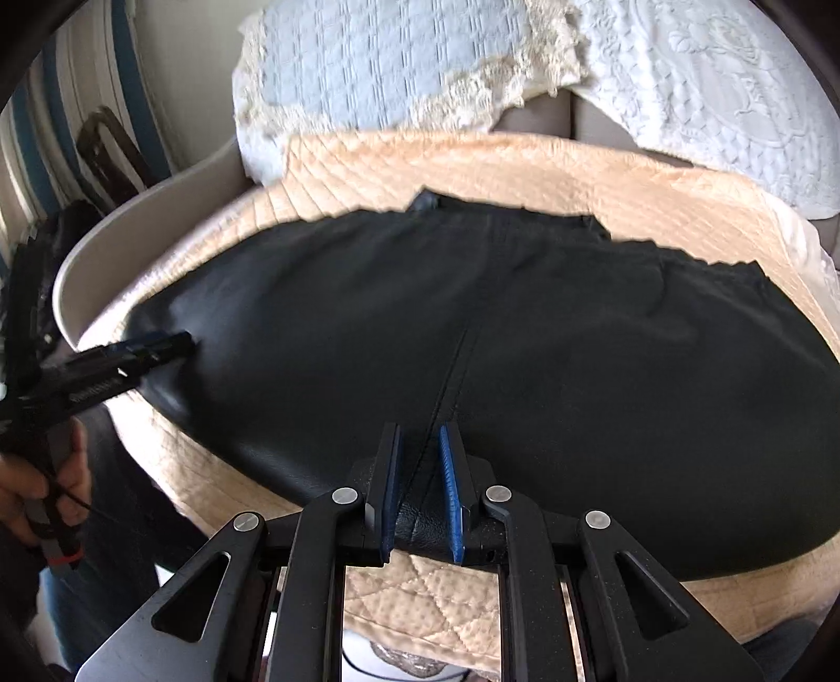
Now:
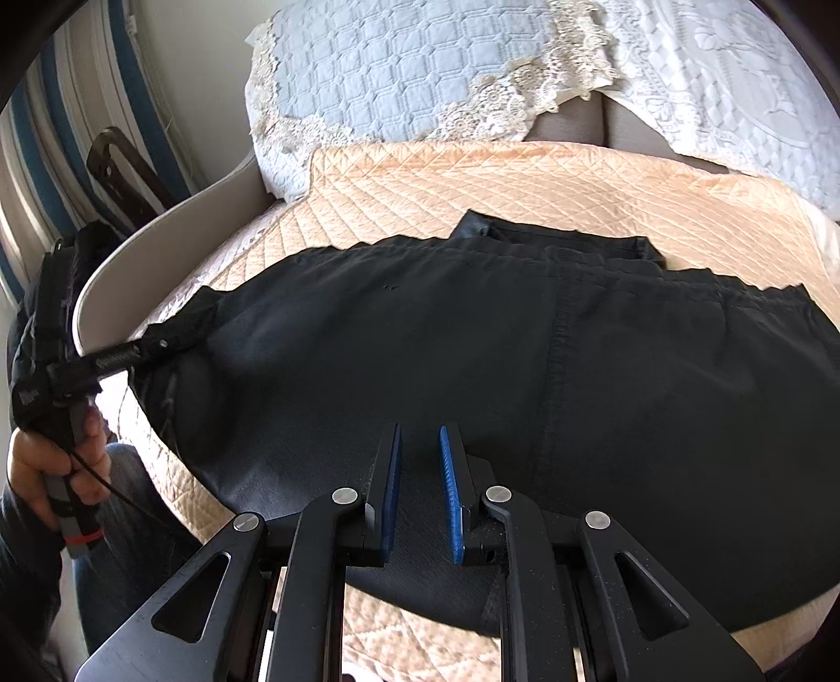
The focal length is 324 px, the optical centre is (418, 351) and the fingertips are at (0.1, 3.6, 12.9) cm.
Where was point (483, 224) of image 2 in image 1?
[433, 199]
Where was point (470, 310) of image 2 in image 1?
[409, 266]
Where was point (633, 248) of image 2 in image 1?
[578, 223]
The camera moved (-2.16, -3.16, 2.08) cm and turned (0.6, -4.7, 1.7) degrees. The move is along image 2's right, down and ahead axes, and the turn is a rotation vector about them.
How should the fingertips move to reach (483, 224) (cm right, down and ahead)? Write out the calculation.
In image 1: (433, 199)
Lens distortion: too large to triangulate
Estimated depth: about 25.5 cm
Right of the camera: about 5.4 cm
Down from the camera: about -10.7 cm
From the fingertips = (right, down, depth) - fingertips = (5.4, -10.7, 25.5) - (0.1, 3.6, 12.9) = (5.3, -14.3, 12.6) cm
Would the fingertips close on that exact spot? no
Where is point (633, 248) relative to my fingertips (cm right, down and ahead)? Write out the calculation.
In image 1: (578, 223)
Lens distortion: large, but it mostly cancels out here
Without the rotation = (578, 223) rotated by (-0.6, 4.7, -1.7) degrees = (608, 216)
Parallax in y = 216 - 248 = -32 px
Pixels from centre = 216 - 351 = -135 px
Depth = (focal length * move down - pixels from centre * move ahead) / parallax = (324 * (-3.16) - (-135) * 2.08) / (-32) = (-1023.84 - (-280.8)) / (-32) = -743.04 / (-32) = 23.2 cm
Right of the camera: about 19.2 cm
Down from the camera: about -9.2 cm
From the fingertips = (right, down, depth) - fingertips = (19.2, -9.2, 23.2) - (0.1, 3.6, 12.9) = (19.1, -12.8, 10.3) cm
Would the fingertips close on that exact spot? no
